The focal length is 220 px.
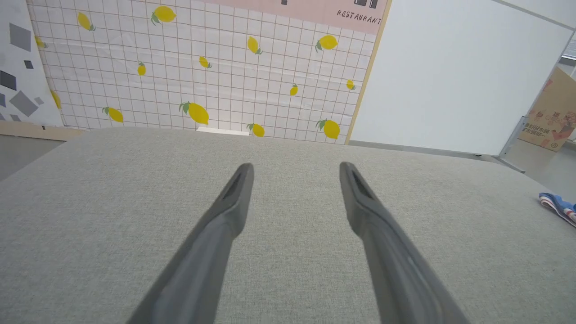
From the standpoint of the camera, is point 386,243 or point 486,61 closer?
point 386,243

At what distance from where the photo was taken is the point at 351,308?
0.628 ft

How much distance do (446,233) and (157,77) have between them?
997mm

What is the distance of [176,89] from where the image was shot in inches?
34.35

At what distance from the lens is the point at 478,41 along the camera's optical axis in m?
1.005

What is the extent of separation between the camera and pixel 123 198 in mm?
259

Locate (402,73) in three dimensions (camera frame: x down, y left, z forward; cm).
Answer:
(-39.5, -56.4, 105.6)

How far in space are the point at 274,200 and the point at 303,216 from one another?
0.145 feet

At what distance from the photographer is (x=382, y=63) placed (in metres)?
1.023

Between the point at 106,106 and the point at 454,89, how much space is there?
1651 millimetres

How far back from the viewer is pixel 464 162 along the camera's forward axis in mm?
535

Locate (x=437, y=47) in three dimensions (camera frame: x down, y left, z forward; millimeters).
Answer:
(-504, -708, 1006)

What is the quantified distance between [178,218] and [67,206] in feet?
0.430

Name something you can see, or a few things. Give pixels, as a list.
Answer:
- garment (558, 204)

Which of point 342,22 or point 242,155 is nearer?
point 242,155

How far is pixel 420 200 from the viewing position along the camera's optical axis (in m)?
0.342

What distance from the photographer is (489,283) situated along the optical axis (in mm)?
232

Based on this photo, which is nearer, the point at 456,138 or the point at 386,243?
the point at 386,243
